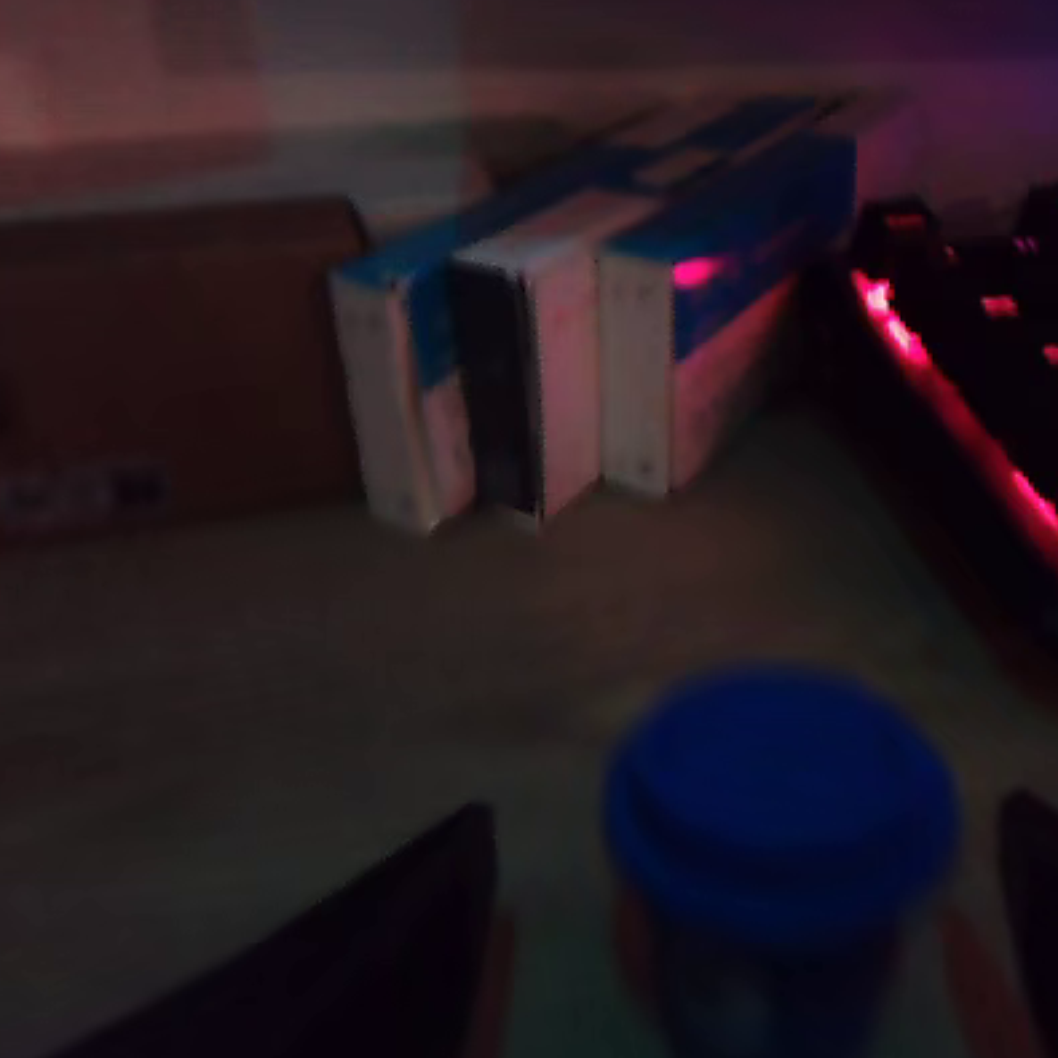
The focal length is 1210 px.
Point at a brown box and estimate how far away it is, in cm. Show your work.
Location: (76, 376)
Edges: (76, 220), (106, 530)
Span in pixels = √((106 - 76)² + (530 - 220)²) = 311 px
Physical span ≈ 5.7 cm
Depth = focal length × physical span / span in pixels = 1210 × 5.7 / 311 = 22.2 cm
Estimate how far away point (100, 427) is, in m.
0.223
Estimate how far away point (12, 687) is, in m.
0.199
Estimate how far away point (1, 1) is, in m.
0.262
